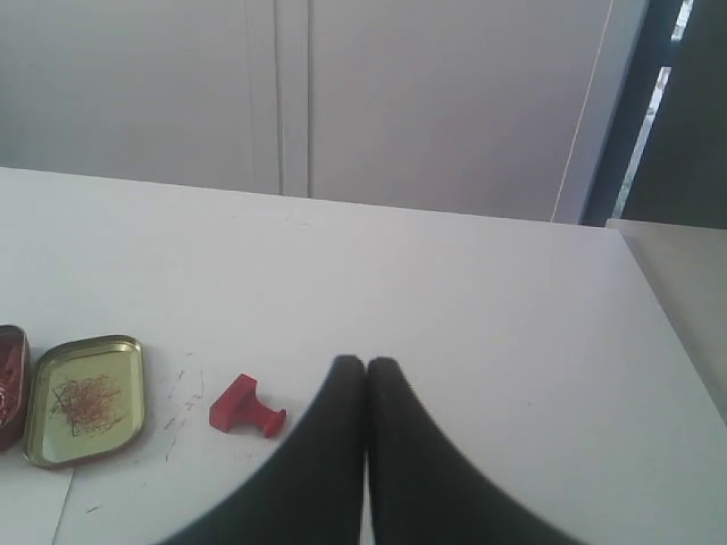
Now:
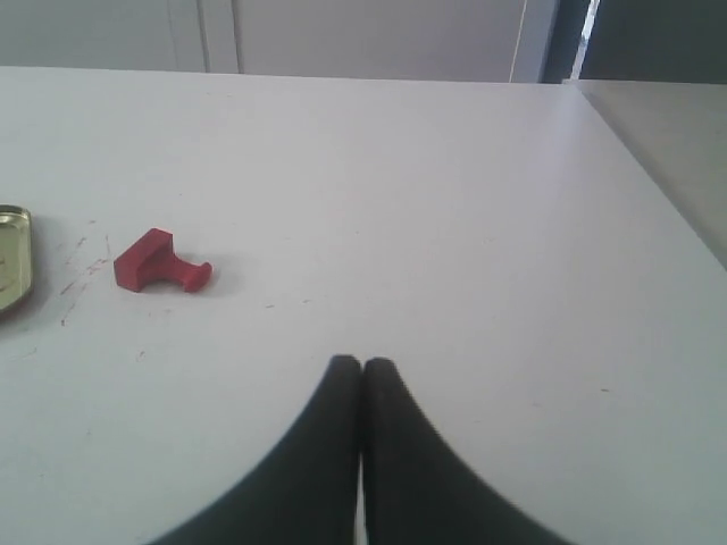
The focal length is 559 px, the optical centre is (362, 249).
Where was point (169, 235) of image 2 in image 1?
[254, 381]
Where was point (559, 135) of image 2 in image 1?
[596, 294]
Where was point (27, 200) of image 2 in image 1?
[137, 328]
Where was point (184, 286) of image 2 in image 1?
[264, 432]
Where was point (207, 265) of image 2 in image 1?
[283, 411]
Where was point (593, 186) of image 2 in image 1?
[624, 355]
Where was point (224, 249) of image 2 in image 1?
[296, 393]
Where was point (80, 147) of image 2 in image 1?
[179, 273]
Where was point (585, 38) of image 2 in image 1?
[628, 179]
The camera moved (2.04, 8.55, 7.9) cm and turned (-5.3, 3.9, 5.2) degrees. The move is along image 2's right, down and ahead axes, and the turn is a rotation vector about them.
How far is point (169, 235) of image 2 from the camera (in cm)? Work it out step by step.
In image 1: (254, 381)
Lens distortion: small
With the camera's turn undone = (254, 381) rotated by (5.3, -3.9, -5.2) degrees = (226, 340)
Shift in y = 340 - 235 = 105 px
Pixels from centre = 340 - 249 = 91 px
Depth = (focal length · move down - pixels from centre · move ahead) / shift = (559 · 8.55 - 91 · 7.9) / 105 = (4779.45 - 718.9) / 105 = 4060.55 / 105 = 38.7 cm
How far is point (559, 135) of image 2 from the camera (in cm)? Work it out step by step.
In image 1: (596, 294)
Lens distortion: small
With the camera's turn undone = (596, 294) rotated by (5.3, -3.9, -5.2) degrees = (553, 223)
Shift in y = 223 - 135 = 88 px
Pixels from centre = 223 - 249 = -26 px
Depth = (focal length · move down - pixels from centre · move ahead) / shift = (559 · 8.55 - (-26) · 7.9) / 88 = (4779.45 - (-205.4)) / 88 = 4984.85 / 88 = 56.6 cm
